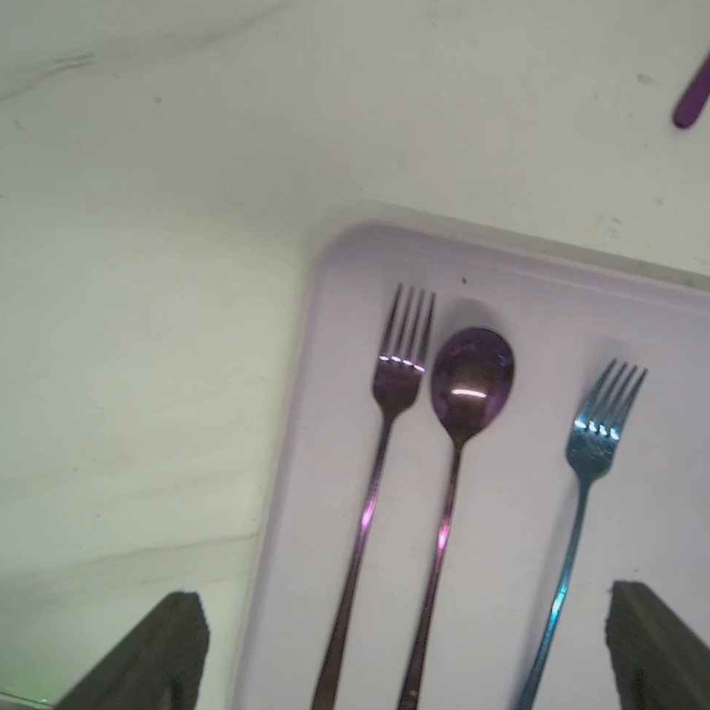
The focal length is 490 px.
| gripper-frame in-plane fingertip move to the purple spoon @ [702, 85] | Right: 6 inches; up: 3 inches. |
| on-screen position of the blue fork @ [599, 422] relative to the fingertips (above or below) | Above. |
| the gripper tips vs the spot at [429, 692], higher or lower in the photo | Higher. |
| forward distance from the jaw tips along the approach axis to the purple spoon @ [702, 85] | 8 inches. |
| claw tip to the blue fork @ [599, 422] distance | 7 inches. |
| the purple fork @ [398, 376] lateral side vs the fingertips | Right. |
